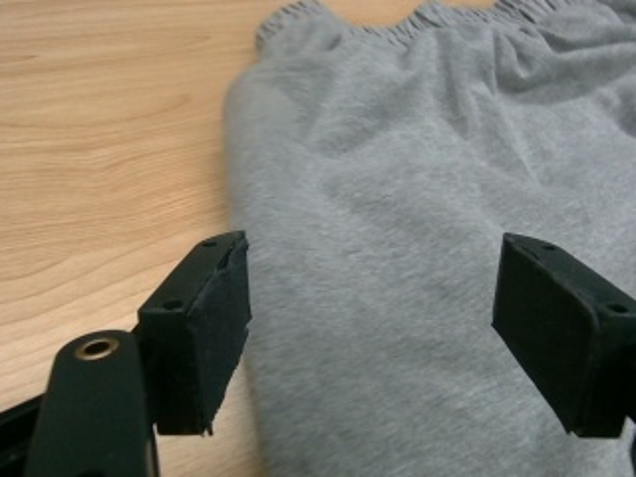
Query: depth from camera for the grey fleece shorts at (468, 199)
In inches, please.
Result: ~7.6 inches
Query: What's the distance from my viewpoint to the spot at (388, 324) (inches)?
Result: ~6.1 inches
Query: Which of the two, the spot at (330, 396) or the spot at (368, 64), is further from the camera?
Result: The spot at (368, 64)
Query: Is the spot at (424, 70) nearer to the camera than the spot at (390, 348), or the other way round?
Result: The spot at (390, 348)
